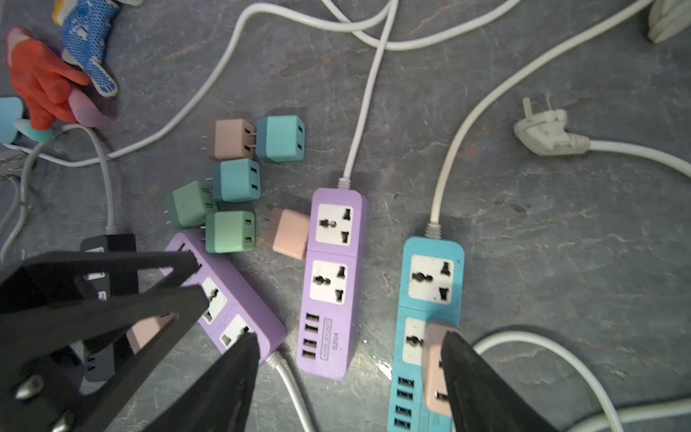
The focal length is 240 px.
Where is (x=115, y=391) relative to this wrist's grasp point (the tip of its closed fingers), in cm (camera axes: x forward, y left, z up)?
(1.8, 10.7, -2.9)

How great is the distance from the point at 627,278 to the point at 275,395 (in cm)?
33.7

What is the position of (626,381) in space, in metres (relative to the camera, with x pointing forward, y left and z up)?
(0.190, -0.218, -0.128)

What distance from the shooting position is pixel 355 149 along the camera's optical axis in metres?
0.246

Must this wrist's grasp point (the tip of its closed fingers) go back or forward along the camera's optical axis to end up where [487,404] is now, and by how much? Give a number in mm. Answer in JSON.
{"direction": "back", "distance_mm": 24}

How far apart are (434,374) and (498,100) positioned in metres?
0.224

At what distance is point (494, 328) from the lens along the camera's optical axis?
214 mm

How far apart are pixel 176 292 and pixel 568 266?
0.287 meters

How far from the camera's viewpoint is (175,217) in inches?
10.85

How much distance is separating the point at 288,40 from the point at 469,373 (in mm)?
334

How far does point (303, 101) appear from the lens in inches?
10.93

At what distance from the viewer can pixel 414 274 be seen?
0.205 meters

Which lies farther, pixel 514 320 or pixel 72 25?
pixel 72 25

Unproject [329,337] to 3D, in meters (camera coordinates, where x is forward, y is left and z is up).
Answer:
(0.218, 0.017, -0.109)

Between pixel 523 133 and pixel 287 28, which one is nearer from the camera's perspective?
pixel 523 133

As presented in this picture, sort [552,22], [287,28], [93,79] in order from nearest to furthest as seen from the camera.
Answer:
[552,22]
[287,28]
[93,79]

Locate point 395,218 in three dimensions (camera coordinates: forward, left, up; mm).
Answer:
(242, -47, -10)

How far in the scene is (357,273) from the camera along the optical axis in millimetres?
226

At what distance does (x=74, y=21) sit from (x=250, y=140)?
35.4 centimetres

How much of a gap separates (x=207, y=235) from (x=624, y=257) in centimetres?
38.2

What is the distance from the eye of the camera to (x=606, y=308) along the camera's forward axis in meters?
0.197

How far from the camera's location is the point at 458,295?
0.642 ft

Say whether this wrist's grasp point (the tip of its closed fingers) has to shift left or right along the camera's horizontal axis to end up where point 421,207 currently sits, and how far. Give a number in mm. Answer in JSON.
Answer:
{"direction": "right", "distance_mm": 72}

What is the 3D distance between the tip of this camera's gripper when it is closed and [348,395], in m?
0.191

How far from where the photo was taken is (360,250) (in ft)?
0.755

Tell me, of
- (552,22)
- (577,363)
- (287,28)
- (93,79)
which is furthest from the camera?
(93,79)

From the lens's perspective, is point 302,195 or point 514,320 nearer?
point 514,320
